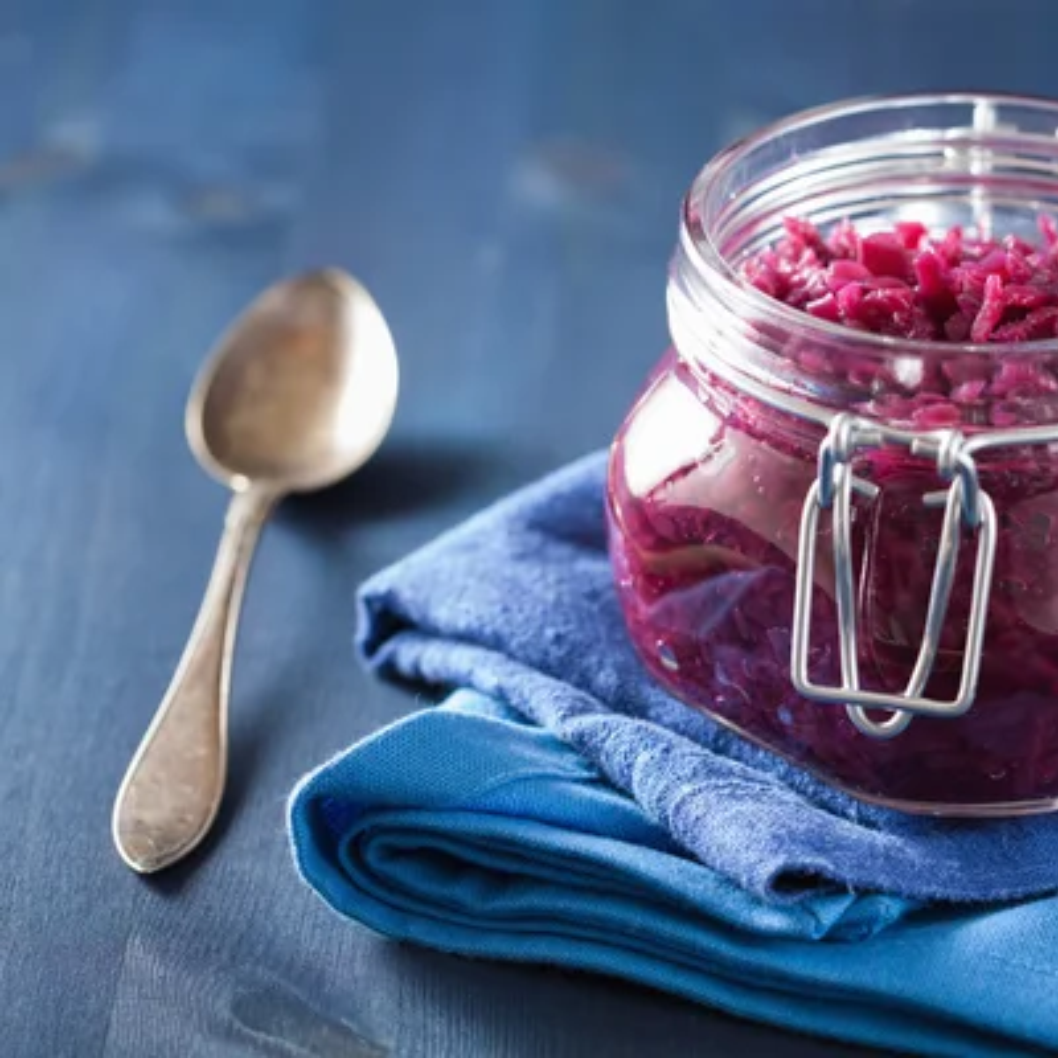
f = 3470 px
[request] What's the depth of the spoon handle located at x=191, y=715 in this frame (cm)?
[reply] around 56.1 cm
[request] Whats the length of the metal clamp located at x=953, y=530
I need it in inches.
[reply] around 1.7 in
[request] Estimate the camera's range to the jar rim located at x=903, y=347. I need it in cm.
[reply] around 50.3 cm
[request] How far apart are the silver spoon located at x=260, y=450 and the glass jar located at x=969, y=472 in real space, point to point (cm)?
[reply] around 19.0 cm
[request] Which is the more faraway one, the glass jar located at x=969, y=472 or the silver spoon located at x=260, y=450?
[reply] the silver spoon
